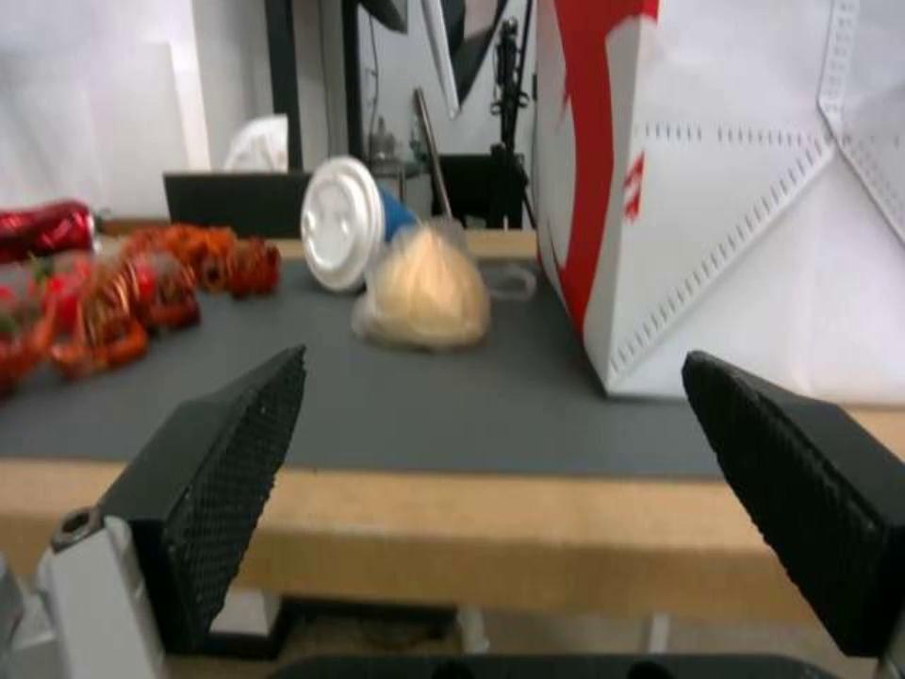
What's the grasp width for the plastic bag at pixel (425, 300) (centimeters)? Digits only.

7.8

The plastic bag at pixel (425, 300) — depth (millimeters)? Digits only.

277

